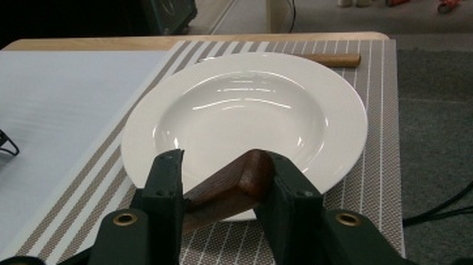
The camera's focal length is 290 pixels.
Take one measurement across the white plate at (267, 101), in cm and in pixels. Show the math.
Actual span ≈ 21.1 cm
Edge pixels: (128, 121), (366, 123)
Span in the image = √((366 − 128)² + (123 − 121)²) = 238 px
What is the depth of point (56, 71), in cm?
48.6
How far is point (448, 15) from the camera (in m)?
1.58
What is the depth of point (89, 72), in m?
0.45
